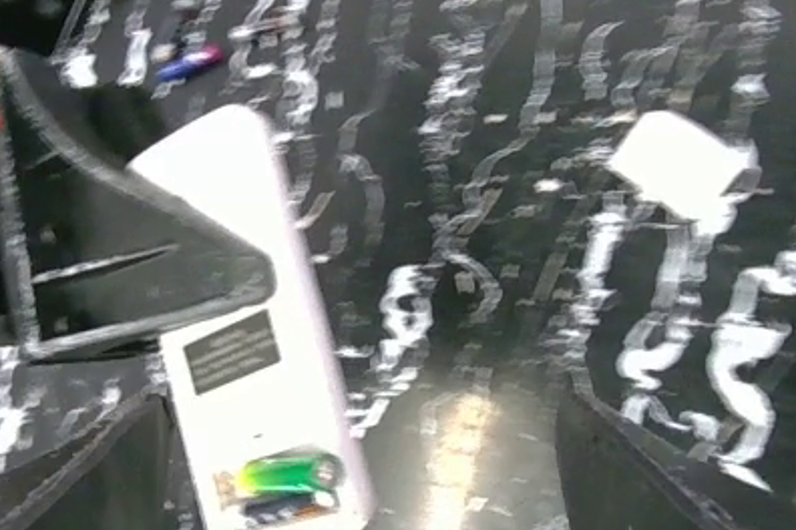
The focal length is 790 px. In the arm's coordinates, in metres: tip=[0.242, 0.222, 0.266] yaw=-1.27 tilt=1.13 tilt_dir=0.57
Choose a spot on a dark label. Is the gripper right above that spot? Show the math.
Dark label: pixel (240, 350)
Where the gripper would land: (641, 442)
Gap right in the picture: about -0.071 m
Gap up in the picture: about 0.023 m
Picture right, in the arm's axes = (cos(yaw), sin(yaw)) = (cos(-1.27), sin(-1.27)) = (0.296, -0.955)
Picture up, in the arm's axes = (-sin(yaw), cos(yaw)) = (0.955, 0.296)
Move = gap right * picture right + gap up * picture up = -0.071 * (0.296, -0.955) + 0.023 * (0.955, 0.296) = (0.001, 0.075) m
Goal = tip + move = (0.242, 0.222) + (0.001, 0.075) = (0.243, 0.297) m
Length of the move = sqrt(0.001^2 + 0.075^2) = 0.075 m
Lined up (within 0.02 m)? 0.075 >= 0.02, so no
